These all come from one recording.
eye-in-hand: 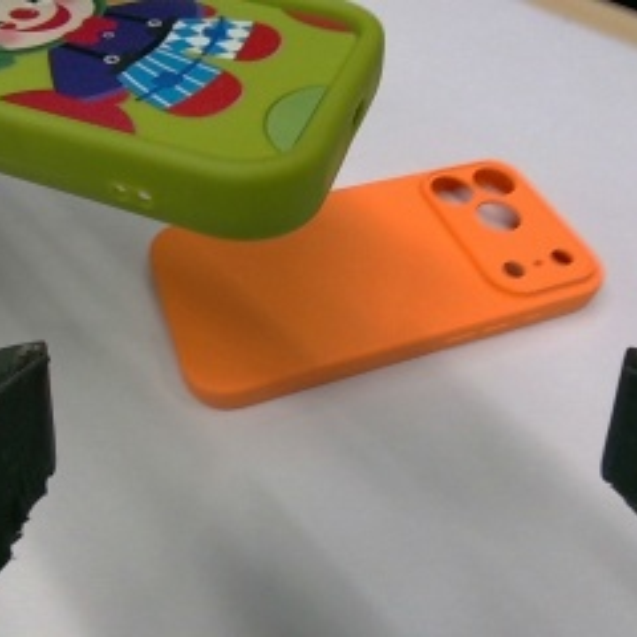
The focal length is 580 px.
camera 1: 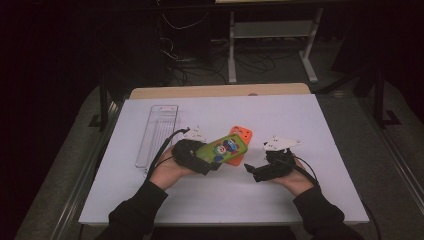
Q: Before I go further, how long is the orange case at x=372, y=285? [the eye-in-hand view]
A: Best guess, 5.8in.
